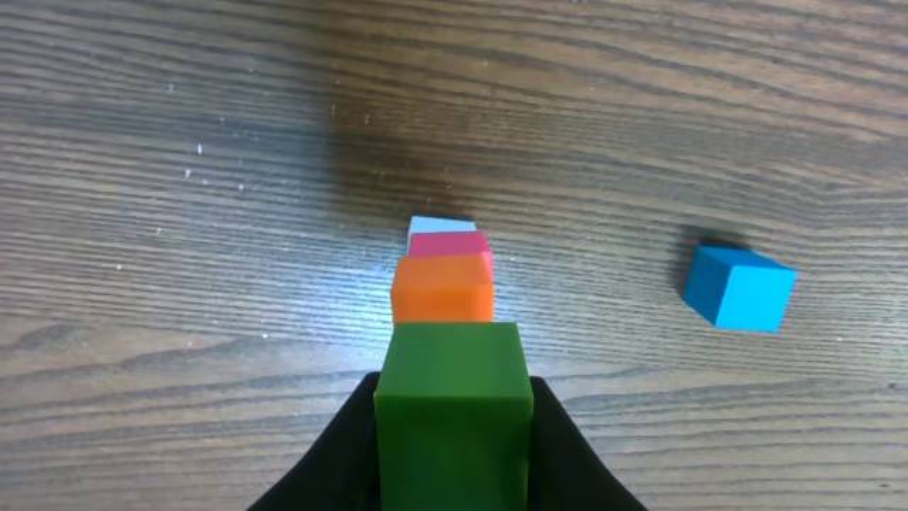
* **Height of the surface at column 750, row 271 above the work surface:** 2.6 centimetres
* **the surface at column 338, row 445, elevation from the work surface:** 13.1 centimetres
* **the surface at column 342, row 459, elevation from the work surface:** 13.4 centimetres
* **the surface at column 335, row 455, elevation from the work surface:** 13.4 centimetres
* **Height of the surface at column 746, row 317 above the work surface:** 2.6 centimetres
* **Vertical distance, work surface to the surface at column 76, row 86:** 0.0 centimetres
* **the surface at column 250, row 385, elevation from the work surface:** 0.0 centimetres
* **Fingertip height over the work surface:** 10.2 centimetres
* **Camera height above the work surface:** 18.8 centimetres
